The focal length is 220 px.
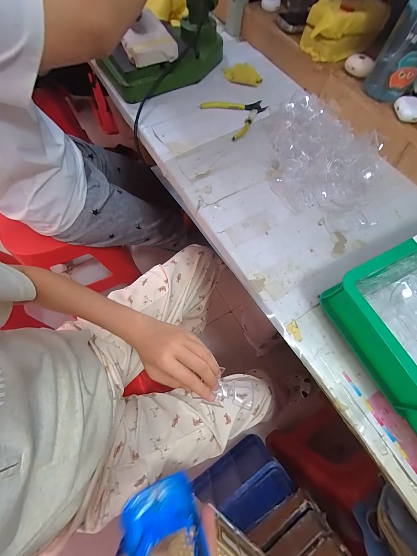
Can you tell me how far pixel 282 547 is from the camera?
438mm

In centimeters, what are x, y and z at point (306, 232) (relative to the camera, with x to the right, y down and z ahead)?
(17.8, -8.3, 40.7)

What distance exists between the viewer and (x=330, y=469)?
605mm

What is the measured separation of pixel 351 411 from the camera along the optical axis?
29.8 cm

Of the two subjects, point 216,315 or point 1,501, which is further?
point 216,315

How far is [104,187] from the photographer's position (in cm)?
63.4

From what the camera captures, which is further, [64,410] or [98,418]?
[98,418]

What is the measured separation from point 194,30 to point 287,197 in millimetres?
525

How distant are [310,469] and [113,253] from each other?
3.202 feet

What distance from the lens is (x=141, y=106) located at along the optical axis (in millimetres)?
518

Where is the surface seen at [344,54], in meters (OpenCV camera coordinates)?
(0.334, -0.550, 0.551)

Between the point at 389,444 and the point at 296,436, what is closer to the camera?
the point at 389,444

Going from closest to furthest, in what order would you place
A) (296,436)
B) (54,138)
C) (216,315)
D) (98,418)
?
(98,418), (54,138), (296,436), (216,315)

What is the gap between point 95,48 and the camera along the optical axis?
0.336 meters

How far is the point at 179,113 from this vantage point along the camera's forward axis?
1.694 feet

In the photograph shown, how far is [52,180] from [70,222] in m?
0.109

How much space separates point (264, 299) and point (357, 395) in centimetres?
17.7

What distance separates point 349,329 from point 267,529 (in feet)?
1.608

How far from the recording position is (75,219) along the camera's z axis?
59.2cm

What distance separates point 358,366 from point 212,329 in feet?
2.612

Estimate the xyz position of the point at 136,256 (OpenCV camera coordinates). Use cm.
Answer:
(-35.8, -10.7, 112.4)

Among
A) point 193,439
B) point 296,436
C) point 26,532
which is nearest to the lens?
point 26,532

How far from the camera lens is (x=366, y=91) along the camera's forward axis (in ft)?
1.610
